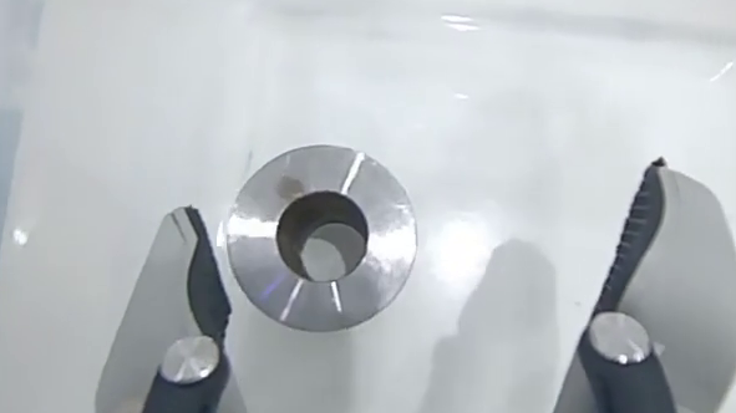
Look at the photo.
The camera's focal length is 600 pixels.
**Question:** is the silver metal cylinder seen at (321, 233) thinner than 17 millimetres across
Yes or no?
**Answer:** no

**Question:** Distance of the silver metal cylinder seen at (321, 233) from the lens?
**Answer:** approx. 126 millimetres

